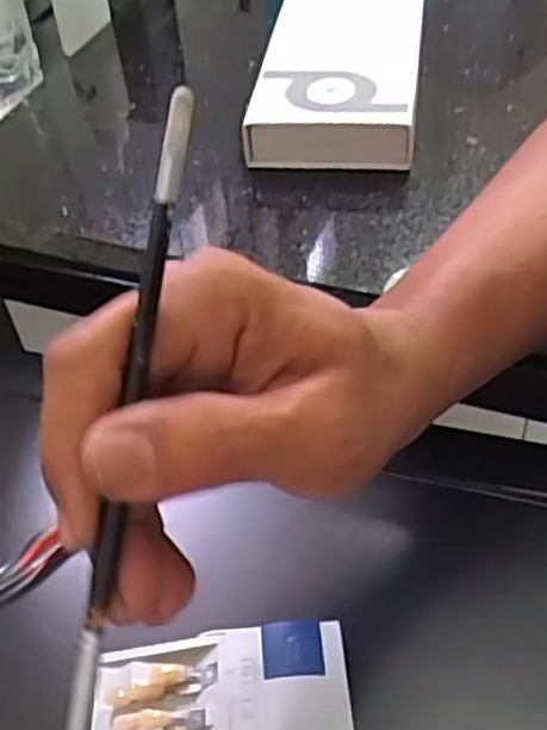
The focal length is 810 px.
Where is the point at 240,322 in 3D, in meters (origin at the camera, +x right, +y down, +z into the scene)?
(-0.009, -0.012, 0.228)

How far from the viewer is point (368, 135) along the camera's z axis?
0.433m

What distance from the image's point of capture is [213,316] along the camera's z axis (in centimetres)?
22.3

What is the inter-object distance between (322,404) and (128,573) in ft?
0.228

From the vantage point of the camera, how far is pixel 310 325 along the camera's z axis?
236 millimetres

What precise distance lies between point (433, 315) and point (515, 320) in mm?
38

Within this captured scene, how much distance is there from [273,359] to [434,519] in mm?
230

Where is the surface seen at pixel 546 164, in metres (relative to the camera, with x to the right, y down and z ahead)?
(0.111, -0.082, 0.339)

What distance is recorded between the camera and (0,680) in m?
0.460

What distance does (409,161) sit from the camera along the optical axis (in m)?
0.438

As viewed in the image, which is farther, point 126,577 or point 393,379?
point 393,379

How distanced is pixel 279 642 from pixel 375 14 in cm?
45.3

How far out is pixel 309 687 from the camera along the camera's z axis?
1.020 ft

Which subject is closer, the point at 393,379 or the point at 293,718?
the point at 393,379

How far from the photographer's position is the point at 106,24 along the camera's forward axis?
601 mm

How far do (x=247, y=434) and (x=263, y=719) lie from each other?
0.487 feet

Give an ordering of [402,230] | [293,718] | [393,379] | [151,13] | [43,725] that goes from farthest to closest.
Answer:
[151,13]
[43,725]
[402,230]
[293,718]
[393,379]

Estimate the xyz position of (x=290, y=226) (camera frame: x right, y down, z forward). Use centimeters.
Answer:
(0.8, -7.0, 41.2)

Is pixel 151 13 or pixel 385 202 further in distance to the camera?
pixel 151 13

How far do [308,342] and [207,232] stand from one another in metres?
0.193

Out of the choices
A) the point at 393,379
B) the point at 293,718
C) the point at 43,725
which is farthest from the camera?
the point at 43,725

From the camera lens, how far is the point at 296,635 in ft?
1.063

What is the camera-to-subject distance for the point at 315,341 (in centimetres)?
23.5
